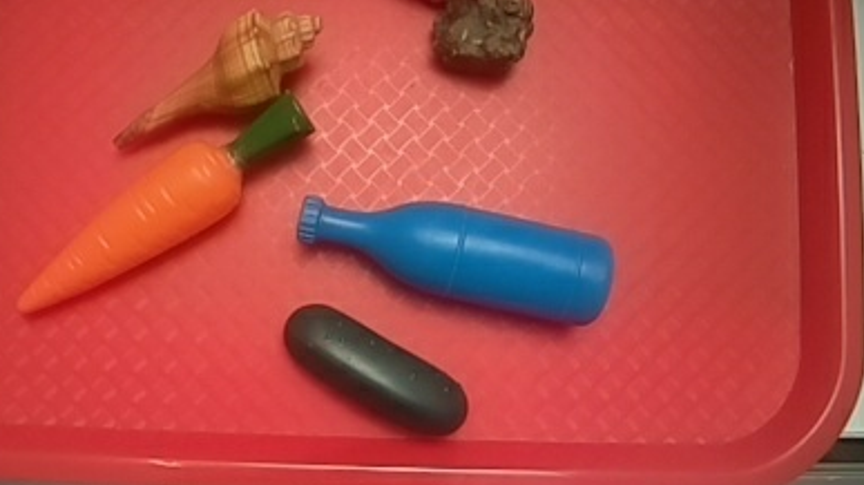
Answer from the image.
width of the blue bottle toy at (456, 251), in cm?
3.1 cm
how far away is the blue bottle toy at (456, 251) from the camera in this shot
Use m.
0.253 m
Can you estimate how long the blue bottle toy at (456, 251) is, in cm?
11.1 cm
